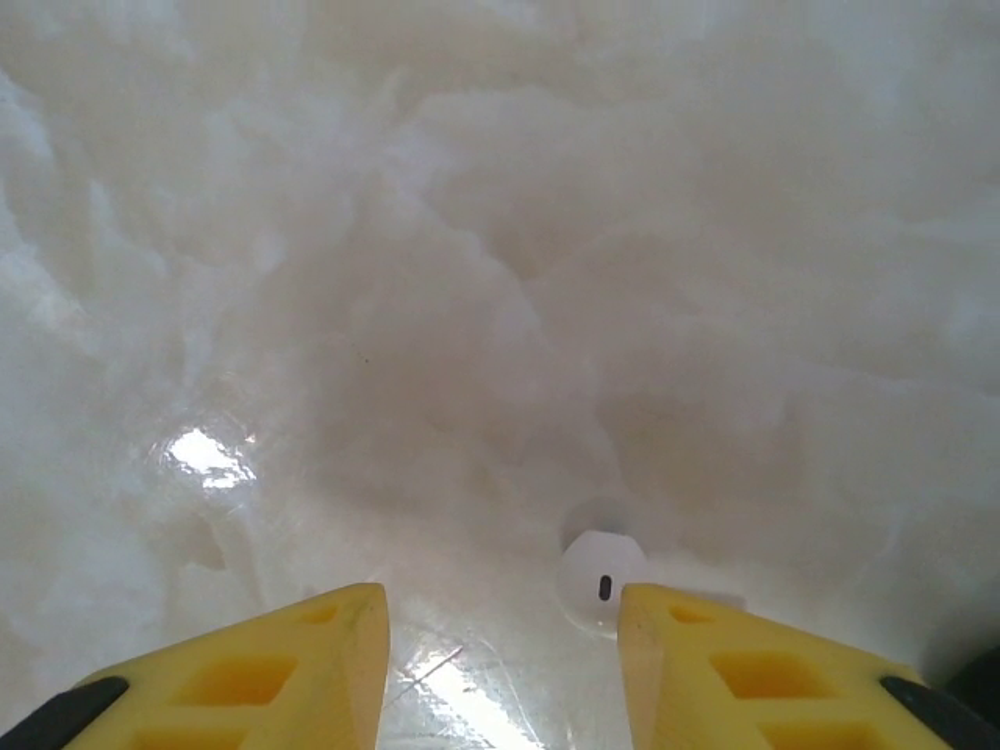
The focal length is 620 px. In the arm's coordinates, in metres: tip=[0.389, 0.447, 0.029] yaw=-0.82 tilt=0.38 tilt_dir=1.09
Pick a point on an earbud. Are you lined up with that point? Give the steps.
Earbud: pixel (602, 582)
Spot straight below the gripper: (515, 573)
Offset right in the image ≈ 0.015 m
Offset up in the image ≈ 0.000 m
Image right, in the arm's axes = (cos(yaw), sin(yaw)) = (cos(-0.82), sin(-0.82)) = (0.682, -0.731)
Image up, in the arm's axes = (-sin(yaw), cos(yaw)) = (0.731, 0.682)
Move = offset right · image right + offset up · image up = 0.015 · (0.682, -0.731) + 0.000 · (0.731, 0.682) = (0.010, -0.011) m
New position = tip + move = (0.389, 0.447) + (0.010, -0.011) = (0.399, 0.436) m
Distance to move = √(0.010² + (-0.011)²) = 0.015 m
Lined up (within 0.02 m)? 0.015 < 0.02, so yes
